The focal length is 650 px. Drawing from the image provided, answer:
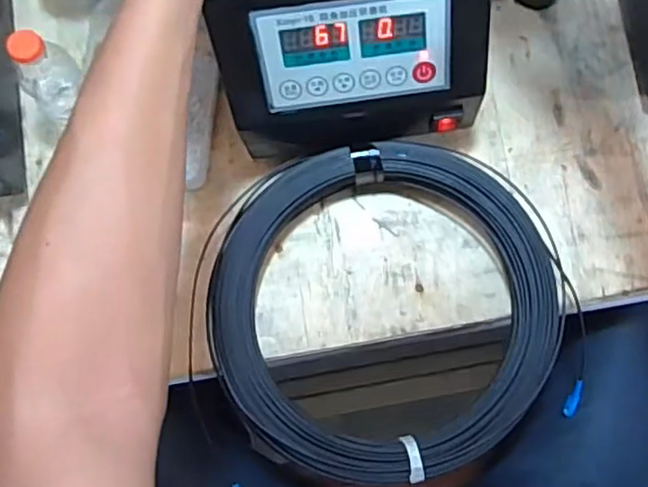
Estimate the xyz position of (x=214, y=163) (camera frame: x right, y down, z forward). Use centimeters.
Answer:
(-10.9, -7.9, 67.0)

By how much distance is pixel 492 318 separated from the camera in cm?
62.1

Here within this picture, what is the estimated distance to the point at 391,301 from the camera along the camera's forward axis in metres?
0.629

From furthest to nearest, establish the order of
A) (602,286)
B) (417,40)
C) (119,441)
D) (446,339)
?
(446,339), (602,286), (417,40), (119,441)

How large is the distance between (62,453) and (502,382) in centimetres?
40.7

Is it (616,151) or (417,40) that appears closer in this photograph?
(417,40)

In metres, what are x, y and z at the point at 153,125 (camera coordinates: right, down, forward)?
(-0.083, -0.058, 0.333)

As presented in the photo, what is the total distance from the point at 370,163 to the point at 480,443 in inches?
10.76

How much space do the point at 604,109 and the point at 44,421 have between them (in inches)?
23.28

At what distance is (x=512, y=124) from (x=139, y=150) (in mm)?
440

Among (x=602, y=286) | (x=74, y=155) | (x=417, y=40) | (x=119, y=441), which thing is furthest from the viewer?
(x=602, y=286)

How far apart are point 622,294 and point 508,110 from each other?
0.716 feet

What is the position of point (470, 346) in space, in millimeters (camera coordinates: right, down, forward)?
(276, 195, 1185)

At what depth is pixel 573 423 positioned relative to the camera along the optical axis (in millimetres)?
624

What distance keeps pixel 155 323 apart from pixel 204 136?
0.383m

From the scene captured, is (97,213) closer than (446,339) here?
Yes

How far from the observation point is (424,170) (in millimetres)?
603

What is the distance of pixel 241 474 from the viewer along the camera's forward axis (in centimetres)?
61.9

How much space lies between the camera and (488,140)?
25.83 inches

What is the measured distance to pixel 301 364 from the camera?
1203 mm

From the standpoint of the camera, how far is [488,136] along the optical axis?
0.657 m

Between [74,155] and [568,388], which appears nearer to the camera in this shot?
[74,155]

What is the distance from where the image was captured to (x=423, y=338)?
119.5 cm
